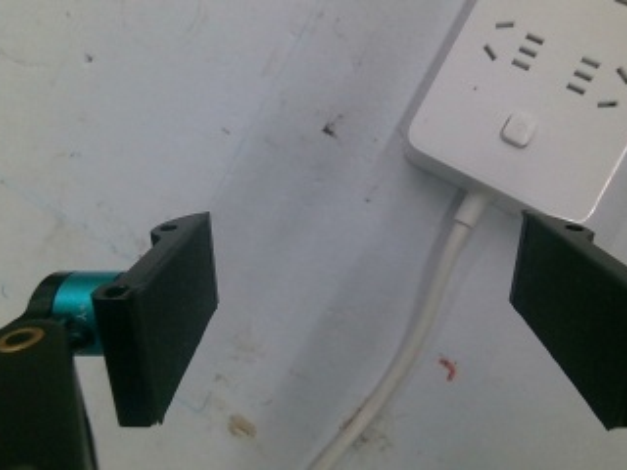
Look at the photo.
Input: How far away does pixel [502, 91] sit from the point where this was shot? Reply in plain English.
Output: The camera is separated from pixel [502, 91] by 18.3cm.
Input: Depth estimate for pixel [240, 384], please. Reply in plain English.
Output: By my estimate, pixel [240, 384] is 22.8cm from the camera.
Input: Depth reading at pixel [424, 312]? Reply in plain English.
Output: The distance between the lens and pixel [424, 312] is 20.8cm.
